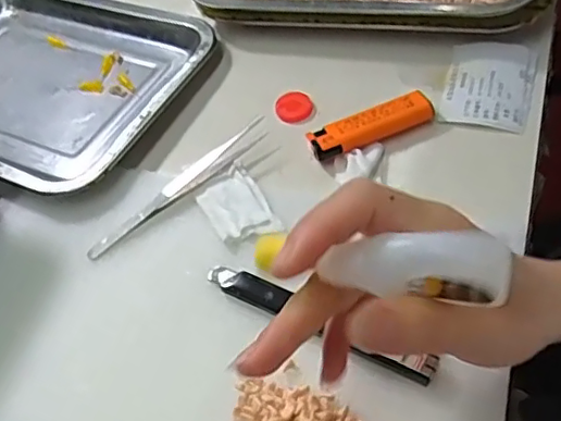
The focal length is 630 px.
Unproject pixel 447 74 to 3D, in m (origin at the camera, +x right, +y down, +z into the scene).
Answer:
(0.114, -0.092, 0.427)

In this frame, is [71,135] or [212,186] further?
[71,135]

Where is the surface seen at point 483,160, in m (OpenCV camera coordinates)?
(0.123, -0.030, 0.378)

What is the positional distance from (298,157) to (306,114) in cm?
3.5

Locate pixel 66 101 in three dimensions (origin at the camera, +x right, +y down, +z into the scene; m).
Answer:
(-0.161, -0.082, 0.481)

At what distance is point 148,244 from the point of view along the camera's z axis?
382 millimetres

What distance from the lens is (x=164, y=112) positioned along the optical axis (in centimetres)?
43.7

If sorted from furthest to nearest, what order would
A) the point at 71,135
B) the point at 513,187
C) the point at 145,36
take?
the point at 145,36, the point at 71,135, the point at 513,187

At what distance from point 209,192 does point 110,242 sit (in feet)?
0.22

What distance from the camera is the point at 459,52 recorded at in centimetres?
42.6

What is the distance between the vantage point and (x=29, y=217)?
0.41 metres

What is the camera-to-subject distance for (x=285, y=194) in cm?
39.1

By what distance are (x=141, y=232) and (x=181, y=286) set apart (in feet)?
0.16

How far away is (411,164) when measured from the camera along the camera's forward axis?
38.8cm

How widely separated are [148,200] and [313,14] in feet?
0.57

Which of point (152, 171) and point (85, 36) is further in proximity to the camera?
point (85, 36)

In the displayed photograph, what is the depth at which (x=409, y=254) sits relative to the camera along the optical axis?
0.682 feet

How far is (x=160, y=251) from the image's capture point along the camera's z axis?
376mm

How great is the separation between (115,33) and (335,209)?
0.37 metres

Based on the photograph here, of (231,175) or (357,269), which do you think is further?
(231,175)

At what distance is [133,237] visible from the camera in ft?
1.28

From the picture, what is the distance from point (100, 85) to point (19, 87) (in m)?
0.07

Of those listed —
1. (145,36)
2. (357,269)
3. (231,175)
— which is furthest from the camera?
(145,36)
